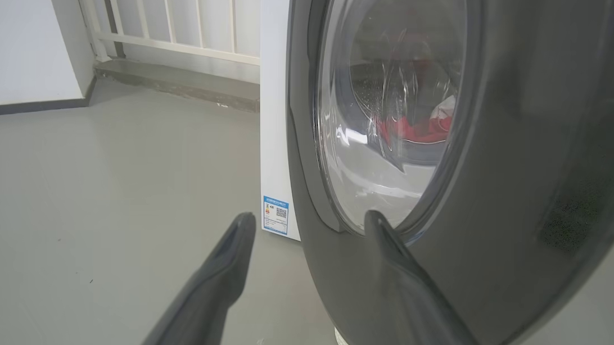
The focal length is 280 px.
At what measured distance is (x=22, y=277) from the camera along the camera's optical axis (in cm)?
56.3

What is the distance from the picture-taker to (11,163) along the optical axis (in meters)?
0.902

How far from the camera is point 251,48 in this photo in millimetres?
1091

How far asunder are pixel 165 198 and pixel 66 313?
390 mm

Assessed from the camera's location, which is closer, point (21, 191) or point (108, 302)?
point (108, 302)

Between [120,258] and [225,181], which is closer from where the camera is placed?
[120,258]

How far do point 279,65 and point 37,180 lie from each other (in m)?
0.919

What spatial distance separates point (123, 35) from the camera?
3.901 ft

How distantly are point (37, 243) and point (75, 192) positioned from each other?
0.208 meters

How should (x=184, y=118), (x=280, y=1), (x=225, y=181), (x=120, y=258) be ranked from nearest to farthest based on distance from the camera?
(x=280, y=1), (x=120, y=258), (x=225, y=181), (x=184, y=118)

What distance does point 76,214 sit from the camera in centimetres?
74.2

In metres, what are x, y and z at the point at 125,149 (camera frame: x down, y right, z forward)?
(-0.088, -0.690, 1.041)

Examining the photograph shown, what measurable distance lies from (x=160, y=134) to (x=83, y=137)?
0.929ft

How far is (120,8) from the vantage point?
1.157m

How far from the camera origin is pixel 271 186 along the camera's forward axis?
649mm

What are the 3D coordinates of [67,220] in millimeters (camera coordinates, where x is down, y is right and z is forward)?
(130, -655, 721)

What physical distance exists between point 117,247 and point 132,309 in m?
0.198

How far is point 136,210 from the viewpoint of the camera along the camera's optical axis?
0.777 meters

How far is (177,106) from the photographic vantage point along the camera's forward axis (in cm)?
135.5

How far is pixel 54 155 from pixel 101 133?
19.4 centimetres

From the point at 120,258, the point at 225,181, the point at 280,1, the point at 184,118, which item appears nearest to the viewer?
the point at 280,1

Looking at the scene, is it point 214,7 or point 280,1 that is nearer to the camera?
point 280,1

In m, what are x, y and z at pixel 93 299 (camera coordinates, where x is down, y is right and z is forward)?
(0.267, -0.448, 0.541)
